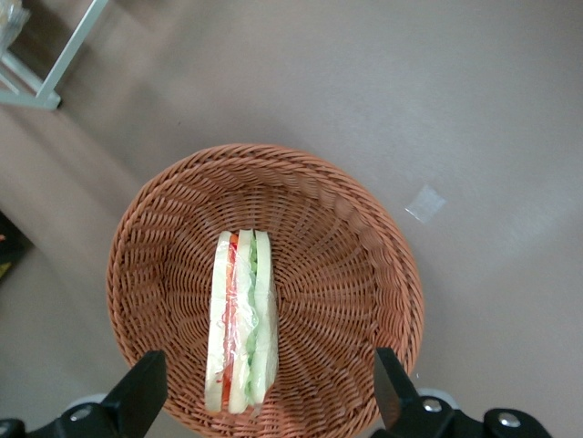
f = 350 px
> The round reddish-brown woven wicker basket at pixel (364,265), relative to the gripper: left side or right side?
Easy: right.
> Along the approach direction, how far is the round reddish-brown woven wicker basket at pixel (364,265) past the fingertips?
Close to 17.4 centimeters.
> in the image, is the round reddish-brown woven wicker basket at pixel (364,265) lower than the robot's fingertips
No.
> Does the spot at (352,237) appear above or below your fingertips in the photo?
In the photo, the spot at (352,237) is above the fingertips.
